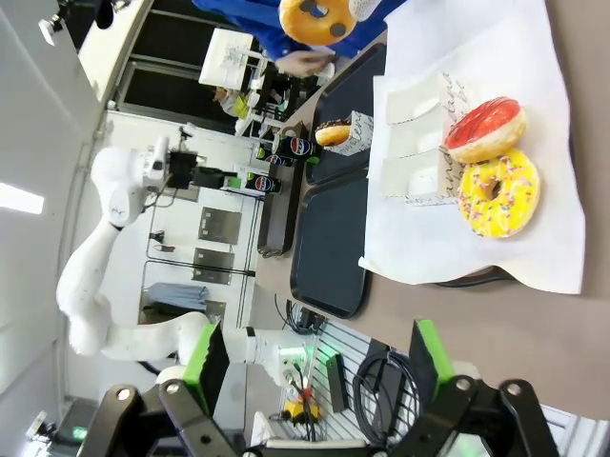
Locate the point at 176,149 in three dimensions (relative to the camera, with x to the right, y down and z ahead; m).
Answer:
(-0.281, -0.186, 0.703)

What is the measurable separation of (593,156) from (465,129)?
0.428ft

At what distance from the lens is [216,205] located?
4.33 m

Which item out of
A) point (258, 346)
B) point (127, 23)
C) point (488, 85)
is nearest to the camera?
point (488, 85)

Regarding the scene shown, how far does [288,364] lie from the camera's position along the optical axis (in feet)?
3.29

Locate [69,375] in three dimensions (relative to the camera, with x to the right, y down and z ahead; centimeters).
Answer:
(-299.7, 178.0, 338.6)

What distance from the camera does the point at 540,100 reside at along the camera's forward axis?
25.9 centimetres

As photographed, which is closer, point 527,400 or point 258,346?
point 527,400

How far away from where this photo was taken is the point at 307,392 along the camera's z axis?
37.24 inches

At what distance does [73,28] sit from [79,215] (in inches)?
96.48

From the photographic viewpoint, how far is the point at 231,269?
432.2 cm

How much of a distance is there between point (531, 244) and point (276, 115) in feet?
11.38

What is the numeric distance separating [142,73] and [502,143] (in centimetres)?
509.0

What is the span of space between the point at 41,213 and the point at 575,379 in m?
3.78

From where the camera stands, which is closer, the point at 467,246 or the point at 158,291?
the point at 467,246

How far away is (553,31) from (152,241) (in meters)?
4.35

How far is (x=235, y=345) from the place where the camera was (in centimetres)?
98.6

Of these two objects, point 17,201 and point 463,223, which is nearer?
point 463,223

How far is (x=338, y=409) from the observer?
80.9 cm

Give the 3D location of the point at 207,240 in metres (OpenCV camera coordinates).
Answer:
(-1.247, 0.065, 4.261)

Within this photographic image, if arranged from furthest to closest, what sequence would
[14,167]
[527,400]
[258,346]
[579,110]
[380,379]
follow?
[14,167] > [258,346] > [380,379] > [579,110] > [527,400]

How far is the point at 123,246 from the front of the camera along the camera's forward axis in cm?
388.4

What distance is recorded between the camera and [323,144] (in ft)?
1.97
